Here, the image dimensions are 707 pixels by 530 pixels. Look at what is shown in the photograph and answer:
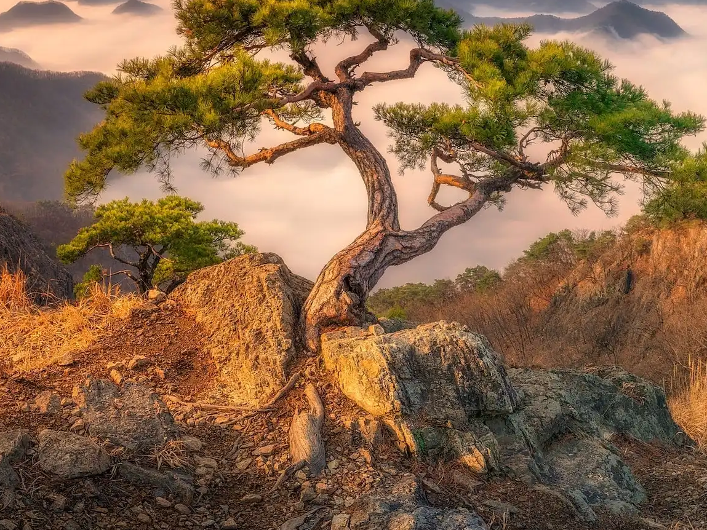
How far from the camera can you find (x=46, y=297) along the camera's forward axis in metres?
8.28

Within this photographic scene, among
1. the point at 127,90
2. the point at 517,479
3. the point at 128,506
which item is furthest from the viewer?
the point at 127,90

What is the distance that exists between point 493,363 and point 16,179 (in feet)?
252

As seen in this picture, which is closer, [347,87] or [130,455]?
[130,455]

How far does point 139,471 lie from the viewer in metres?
4.60

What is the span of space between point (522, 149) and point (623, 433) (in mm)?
2768

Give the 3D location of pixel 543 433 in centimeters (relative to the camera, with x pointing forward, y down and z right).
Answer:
(606, 133, 149)

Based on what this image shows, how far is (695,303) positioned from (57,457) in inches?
1064

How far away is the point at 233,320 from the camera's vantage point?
20.1 feet

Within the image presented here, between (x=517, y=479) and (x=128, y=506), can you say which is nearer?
(x=128, y=506)

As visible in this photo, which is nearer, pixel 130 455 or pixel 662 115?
pixel 130 455

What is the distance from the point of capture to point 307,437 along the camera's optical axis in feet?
16.5

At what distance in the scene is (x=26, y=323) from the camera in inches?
253

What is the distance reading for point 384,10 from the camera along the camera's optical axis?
7.11 meters

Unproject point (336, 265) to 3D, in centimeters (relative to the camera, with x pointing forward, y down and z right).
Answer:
(642, 0, -14)

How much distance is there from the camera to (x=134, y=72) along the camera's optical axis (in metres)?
7.04

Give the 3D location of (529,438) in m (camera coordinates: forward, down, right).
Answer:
(5.81, 1.31, 1.33)

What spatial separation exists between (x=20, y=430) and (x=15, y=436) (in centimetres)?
10

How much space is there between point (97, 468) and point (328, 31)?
4402mm

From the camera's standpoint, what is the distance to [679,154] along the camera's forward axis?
7.06 meters

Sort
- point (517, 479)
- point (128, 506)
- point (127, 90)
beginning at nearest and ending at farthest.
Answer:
1. point (128, 506)
2. point (517, 479)
3. point (127, 90)

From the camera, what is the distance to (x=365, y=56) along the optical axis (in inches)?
300

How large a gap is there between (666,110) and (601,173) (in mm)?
785
